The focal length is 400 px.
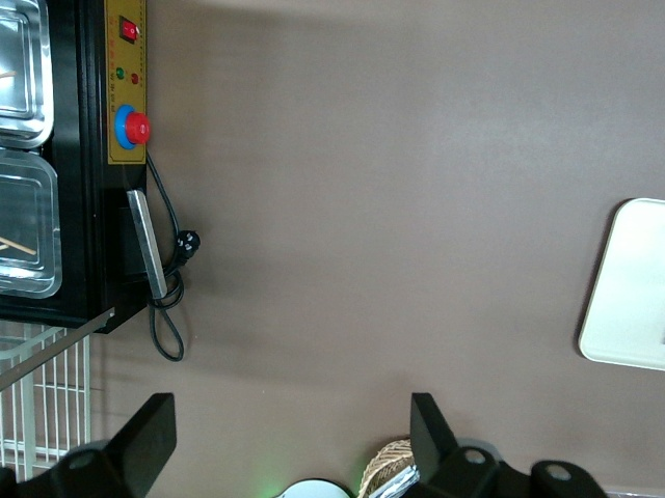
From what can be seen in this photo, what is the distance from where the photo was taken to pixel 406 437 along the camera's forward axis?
2.230 feet

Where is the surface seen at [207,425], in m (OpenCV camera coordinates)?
(-0.223, 0.299, 0.699)

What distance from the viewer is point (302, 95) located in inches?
22.44

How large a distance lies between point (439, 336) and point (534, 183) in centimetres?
27.0

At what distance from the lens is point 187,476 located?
0.720 meters

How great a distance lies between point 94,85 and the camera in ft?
1.509

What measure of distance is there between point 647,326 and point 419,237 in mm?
373

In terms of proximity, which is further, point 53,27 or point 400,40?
point 400,40

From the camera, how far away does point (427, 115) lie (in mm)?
565

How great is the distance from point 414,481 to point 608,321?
0.385m

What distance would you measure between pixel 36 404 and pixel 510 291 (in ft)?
2.691

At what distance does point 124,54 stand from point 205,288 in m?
0.344

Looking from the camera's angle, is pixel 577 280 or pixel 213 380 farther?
pixel 213 380

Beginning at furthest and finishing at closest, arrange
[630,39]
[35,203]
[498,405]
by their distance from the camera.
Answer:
[498,405]
[630,39]
[35,203]

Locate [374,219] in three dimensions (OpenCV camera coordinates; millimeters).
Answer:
(58, -52, 600)

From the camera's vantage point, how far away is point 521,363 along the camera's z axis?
0.637 meters

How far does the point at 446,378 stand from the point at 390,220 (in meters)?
0.274

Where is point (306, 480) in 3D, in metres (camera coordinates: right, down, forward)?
(-0.052, 0.397, 0.702)

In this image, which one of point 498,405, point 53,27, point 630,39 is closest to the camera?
point 53,27

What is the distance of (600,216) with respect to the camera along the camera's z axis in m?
0.579

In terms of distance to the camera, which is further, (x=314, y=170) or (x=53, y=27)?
(x=314, y=170)

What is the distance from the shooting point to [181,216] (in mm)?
618

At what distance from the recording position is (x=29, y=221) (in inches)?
19.33
